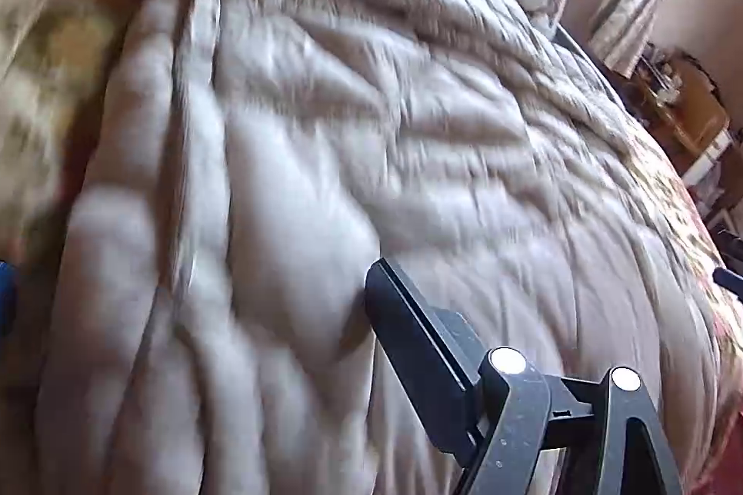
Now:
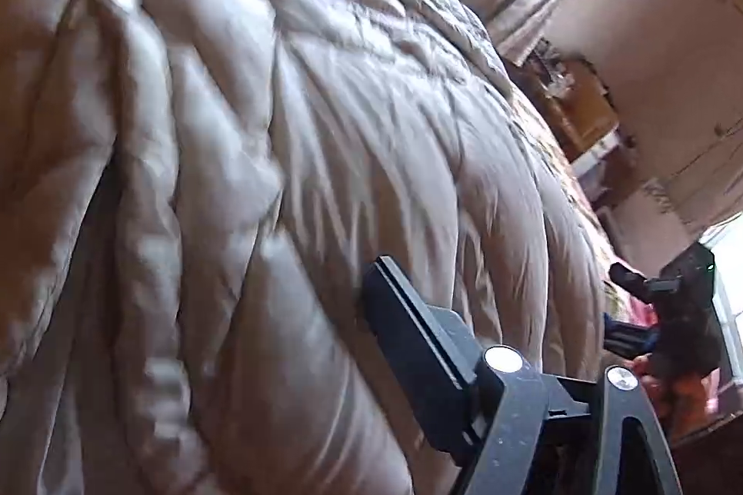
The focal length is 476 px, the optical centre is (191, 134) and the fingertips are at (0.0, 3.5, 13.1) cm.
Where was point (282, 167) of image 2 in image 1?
[378, 452]
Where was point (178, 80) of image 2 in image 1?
[270, 401]
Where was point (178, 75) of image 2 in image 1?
[270, 395]
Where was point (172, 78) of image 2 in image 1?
[264, 402]
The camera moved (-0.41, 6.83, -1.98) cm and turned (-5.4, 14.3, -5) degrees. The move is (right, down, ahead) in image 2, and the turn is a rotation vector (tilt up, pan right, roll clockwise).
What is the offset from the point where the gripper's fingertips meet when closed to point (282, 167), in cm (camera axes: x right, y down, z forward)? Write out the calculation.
Match in image 1: (378, 452)
Lens distortion: too large to triangulate
Estimated depth ~ 11.6 cm
Right of the camera = (x - centre x) * depth / focal length = (282 - 191) * 11.6 / 476 = 2.2 cm
Down from the camera = (y - centre y) * depth / focal length = (167 - 134) * 11.6 / 476 = 0.8 cm
From the fingertips = (right, down, depth) - fingertips = (2.2, 0.8, 11.6) - (0.0, 3.5, 13.1) = (2.2, -2.7, -1.5) cm
Would closing now pinch that exact spot? no
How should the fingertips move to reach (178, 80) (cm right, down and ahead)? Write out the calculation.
Match in image 1: (270, 401)
Lens distortion: too large to triangulate
Estimated depth ~ 11.2 cm
Right of the camera = (x - centre x) * depth / focal length = (178 - 191) * 11.2 / 476 = -0.3 cm
Down from the camera = (y - centre y) * depth / focal length = (80 - 134) * 11.2 / 476 = -1.3 cm
From the fingertips = (right, down, depth) - fingertips = (-0.3, -1.3, 11.2) - (0.0, 3.5, 13.1) = (-0.3, -4.8, -1.9) cm
Would closing now pinch that exact spot? no
